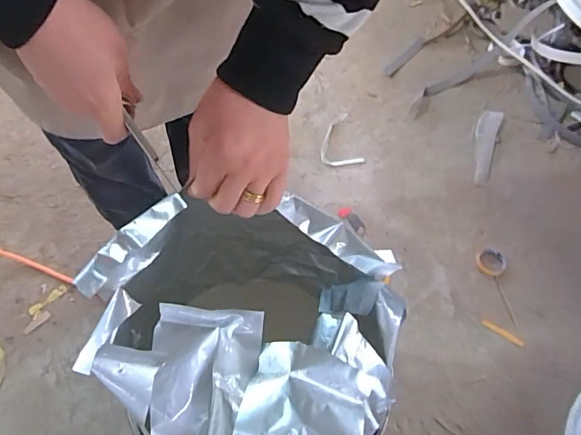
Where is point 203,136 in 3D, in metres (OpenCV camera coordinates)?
(-0.064, -0.058, 0.333)

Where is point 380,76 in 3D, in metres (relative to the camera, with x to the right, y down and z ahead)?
(0.210, -0.332, 1.165)

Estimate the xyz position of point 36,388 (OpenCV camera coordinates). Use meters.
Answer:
(-0.473, 0.319, 0.774)

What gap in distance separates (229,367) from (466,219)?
29.16 inches

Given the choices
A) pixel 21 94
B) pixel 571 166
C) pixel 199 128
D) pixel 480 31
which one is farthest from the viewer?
pixel 480 31

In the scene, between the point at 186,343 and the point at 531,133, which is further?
the point at 531,133

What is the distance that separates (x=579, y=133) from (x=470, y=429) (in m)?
0.709

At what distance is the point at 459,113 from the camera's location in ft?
3.732

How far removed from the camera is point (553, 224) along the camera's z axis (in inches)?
41.56

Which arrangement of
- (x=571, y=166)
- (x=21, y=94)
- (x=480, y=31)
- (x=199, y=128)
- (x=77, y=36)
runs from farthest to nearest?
(x=480, y=31) > (x=571, y=166) > (x=21, y=94) > (x=199, y=128) > (x=77, y=36)

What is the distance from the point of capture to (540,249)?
102.8 cm

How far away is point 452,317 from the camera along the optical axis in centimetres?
92.3

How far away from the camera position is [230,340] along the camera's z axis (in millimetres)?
404

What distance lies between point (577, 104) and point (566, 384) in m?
0.626

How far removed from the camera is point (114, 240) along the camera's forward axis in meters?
0.356

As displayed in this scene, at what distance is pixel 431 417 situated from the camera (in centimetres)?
83.2

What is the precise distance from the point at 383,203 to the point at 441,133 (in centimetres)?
21.6

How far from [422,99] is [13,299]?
39.82 inches

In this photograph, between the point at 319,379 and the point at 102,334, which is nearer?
the point at 102,334

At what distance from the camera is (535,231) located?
1058 mm

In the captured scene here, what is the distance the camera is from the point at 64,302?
0.855m

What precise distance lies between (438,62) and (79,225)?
36.68 inches

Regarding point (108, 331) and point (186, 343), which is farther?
point (186, 343)
